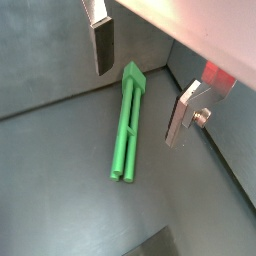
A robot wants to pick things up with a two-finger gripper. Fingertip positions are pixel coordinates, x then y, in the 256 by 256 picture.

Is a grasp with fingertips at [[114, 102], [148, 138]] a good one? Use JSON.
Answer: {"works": true}

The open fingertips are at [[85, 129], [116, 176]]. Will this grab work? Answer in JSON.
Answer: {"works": false, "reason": "finger_hits_object"}

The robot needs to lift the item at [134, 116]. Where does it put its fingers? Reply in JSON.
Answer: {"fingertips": [[114, 120], [144, 126]]}

